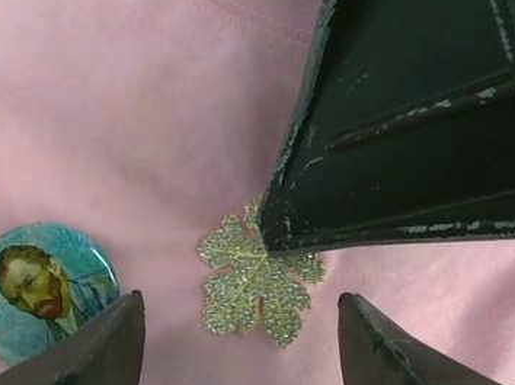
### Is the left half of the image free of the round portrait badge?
No

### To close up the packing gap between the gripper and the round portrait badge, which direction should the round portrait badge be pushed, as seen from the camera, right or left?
Right

